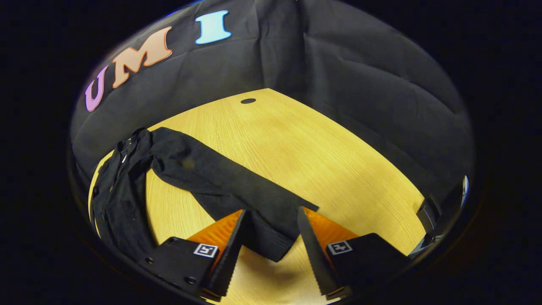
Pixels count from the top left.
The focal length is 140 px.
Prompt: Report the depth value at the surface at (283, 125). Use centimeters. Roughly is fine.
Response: Depth: 27cm.

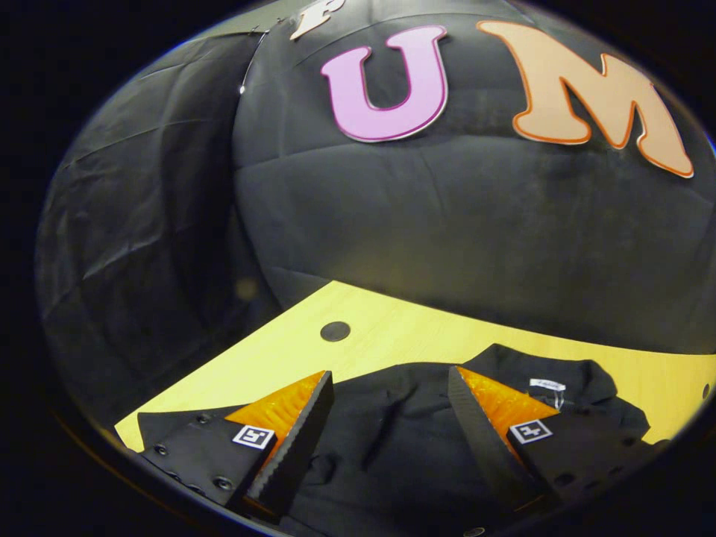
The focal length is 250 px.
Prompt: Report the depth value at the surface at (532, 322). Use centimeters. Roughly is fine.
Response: Depth: 34cm.

